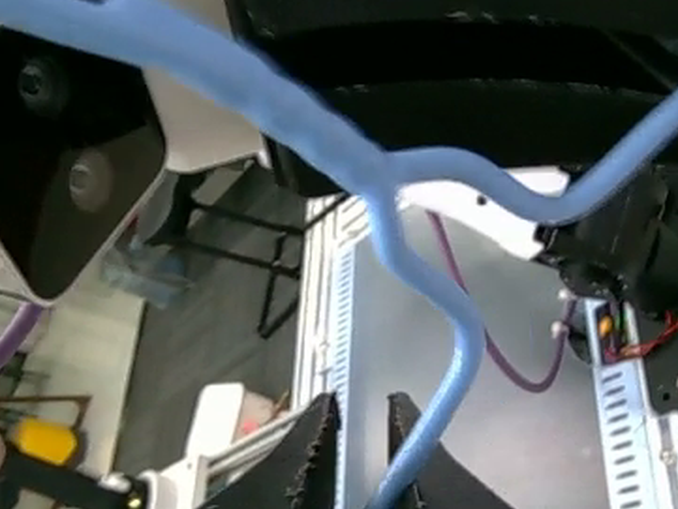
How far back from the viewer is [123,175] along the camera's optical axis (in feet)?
0.43

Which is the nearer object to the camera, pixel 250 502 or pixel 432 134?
pixel 250 502

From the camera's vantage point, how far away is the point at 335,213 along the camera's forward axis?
1063 millimetres

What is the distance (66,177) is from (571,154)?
3.14 inches

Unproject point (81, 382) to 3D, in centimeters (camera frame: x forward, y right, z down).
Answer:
(438.8, -151.8, 75.8)

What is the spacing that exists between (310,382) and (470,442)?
0.33 m

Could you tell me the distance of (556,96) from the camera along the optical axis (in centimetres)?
10.8

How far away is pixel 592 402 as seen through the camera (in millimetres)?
564

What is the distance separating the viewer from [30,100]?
4.32 inches

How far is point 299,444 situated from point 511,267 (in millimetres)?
613

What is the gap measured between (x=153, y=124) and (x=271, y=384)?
9.021ft

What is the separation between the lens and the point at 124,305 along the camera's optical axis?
4.66 m

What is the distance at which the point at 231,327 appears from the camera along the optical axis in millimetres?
3362

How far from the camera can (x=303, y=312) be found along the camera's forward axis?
1031 millimetres

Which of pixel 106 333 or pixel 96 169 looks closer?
pixel 96 169

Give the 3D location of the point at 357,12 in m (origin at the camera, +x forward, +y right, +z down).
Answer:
(0.101, 0.003, -0.033)

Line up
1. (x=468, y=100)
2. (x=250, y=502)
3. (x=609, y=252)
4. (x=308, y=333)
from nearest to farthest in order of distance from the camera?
(x=250, y=502) → (x=468, y=100) → (x=609, y=252) → (x=308, y=333)

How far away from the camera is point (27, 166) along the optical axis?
0.367 ft

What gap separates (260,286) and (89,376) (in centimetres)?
173.0

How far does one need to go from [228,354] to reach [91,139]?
323.8 centimetres

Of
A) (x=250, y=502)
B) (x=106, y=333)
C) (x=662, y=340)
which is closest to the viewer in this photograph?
(x=250, y=502)

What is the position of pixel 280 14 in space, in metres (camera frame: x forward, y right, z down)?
(0.104, -0.008, -0.033)
